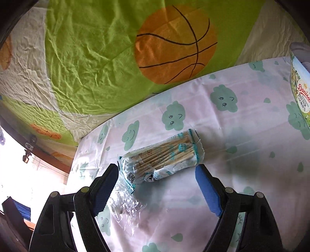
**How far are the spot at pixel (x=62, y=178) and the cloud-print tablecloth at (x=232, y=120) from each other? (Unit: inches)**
around 40.4 inches

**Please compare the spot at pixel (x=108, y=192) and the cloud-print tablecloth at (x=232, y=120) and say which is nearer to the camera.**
the spot at pixel (x=108, y=192)

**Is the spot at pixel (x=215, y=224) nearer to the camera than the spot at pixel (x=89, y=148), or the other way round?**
the spot at pixel (x=215, y=224)

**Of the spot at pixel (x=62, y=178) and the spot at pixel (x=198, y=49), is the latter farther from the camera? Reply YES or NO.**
NO

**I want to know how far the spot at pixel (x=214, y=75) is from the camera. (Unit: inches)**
around 7.7 inches

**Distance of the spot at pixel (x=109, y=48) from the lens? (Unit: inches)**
around 5.4 inches

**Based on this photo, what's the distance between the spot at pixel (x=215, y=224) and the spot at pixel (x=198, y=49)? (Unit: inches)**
around 9.7 inches

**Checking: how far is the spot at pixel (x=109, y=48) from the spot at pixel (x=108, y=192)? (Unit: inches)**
around 7.5 inches

